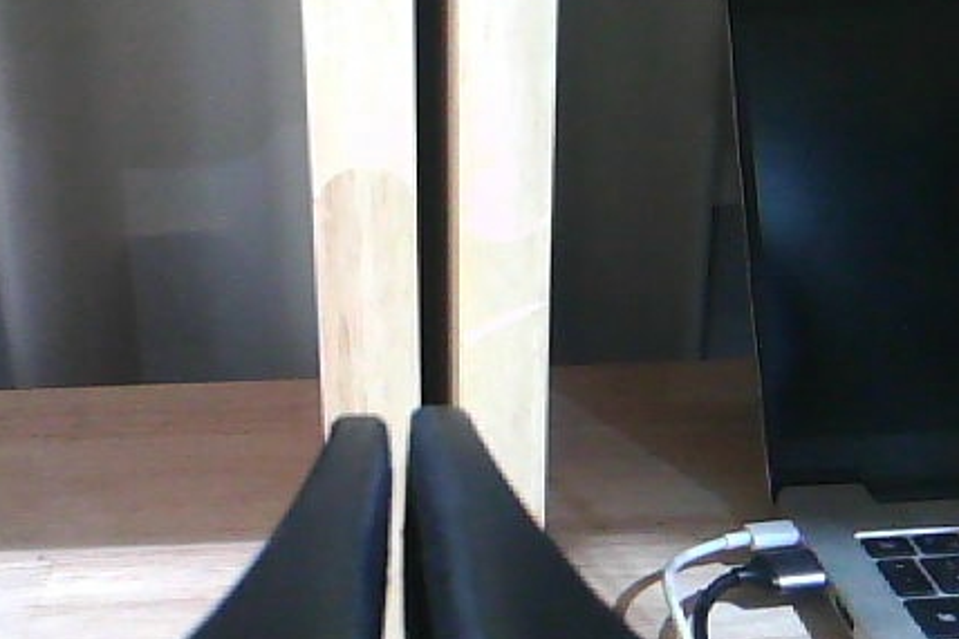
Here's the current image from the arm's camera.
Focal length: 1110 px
Question: Left of the end effector or right of it, where's the laptop?
Answer: To bring the tool in line with the laptop, nudge it right.

Question: How far is it, along the gripper's heading, from the fingertips to the laptop?
Answer: The approach depth from the fingertips to the laptop is about 295 mm.

